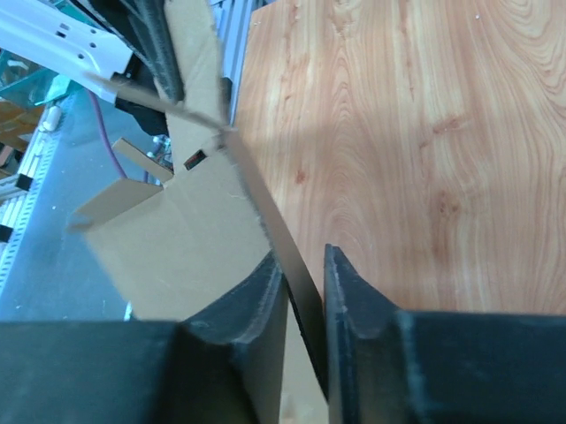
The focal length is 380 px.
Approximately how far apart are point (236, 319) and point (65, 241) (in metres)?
0.67

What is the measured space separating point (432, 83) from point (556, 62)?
0.11m

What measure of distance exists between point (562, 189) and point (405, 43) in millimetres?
247

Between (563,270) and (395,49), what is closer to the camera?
(563,270)

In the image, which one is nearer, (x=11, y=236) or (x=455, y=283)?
(x=455, y=283)

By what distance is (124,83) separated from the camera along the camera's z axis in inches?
17.04

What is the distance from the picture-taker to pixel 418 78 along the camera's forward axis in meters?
0.41

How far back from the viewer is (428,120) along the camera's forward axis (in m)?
0.39

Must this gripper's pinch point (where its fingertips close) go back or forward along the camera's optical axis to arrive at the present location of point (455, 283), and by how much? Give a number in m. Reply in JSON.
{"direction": "forward", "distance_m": 0.163}

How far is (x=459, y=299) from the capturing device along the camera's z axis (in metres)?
0.31

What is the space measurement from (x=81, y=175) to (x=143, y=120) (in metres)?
0.32

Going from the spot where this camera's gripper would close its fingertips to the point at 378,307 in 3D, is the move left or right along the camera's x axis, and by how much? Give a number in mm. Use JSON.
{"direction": "right", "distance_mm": 19}

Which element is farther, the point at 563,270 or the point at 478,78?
the point at 478,78

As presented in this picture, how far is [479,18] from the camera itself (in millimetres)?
400

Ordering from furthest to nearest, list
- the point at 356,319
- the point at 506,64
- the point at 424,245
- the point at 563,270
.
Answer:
the point at 506,64, the point at 424,245, the point at 563,270, the point at 356,319

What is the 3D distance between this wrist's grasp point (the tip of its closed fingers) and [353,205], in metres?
0.26

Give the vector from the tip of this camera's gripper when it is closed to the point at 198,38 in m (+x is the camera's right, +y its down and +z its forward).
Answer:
(-0.037, -0.088, 0.006)

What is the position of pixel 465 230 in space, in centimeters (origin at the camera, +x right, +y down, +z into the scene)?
(16.1, 1.6, 32.5)

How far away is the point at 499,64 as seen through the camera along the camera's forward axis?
0.37 metres

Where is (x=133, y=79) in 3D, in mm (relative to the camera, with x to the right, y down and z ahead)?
(-167, -149, 435)

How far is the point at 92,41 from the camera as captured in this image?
420mm

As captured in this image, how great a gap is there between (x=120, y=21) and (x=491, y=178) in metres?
0.31

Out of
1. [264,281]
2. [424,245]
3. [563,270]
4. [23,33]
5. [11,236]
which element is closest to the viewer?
[264,281]

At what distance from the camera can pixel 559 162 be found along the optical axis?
30.5 cm

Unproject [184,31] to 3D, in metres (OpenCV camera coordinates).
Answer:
(-0.042, -0.077, 0.163)

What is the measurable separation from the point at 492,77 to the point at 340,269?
354 mm

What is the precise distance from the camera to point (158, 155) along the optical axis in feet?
1.97
